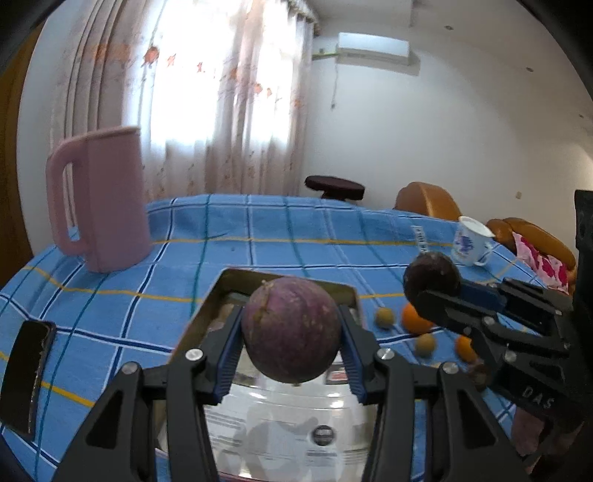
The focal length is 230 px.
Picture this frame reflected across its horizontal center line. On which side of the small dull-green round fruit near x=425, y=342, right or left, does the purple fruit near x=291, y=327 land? left
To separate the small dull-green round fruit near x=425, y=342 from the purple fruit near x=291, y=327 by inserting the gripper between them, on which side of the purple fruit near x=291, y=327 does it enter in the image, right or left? right
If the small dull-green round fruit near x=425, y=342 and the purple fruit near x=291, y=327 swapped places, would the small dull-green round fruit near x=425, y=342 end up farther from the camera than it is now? no
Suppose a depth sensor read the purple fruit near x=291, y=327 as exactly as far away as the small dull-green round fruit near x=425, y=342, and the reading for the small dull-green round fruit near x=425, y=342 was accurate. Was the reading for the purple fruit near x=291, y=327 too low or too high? too high
